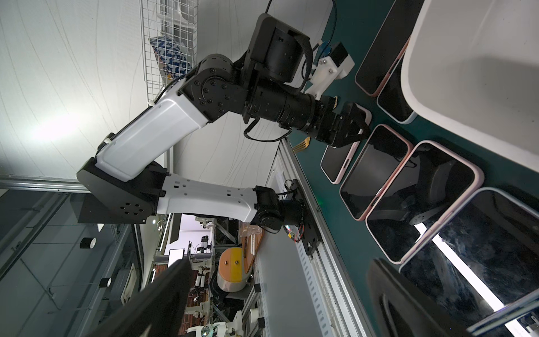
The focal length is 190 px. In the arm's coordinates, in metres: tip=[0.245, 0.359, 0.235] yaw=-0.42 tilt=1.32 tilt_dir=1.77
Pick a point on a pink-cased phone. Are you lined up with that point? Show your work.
Pink-cased phone: at (380, 125)
Going straight down, the gripper lands at: (494, 268)
Gap right in the picture: about -0.066 m
Gap up in the picture: about 0.194 m
Picture right, in the arm's axes = (cos(yaw), sin(yaw)) = (cos(-0.42), sin(-0.42)) = (0.913, -0.408)
Picture up, in the arm's axes = (-sin(yaw), cos(yaw)) = (0.408, 0.913)
Move = gap right * picture right + gap up * picture up = -0.066 * (0.913, -0.408) + 0.194 * (0.408, 0.913) = (0.019, 0.204) m
Goal = tip + move = (0.245, 0.359) + (0.019, 0.204) = (0.264, 0.563) m
Length of the move = sqrt(0.019^2 + 0.204^2) = 0.205 m
Lined up (within 0.02 m)? 0.205 >= 0.02, so no
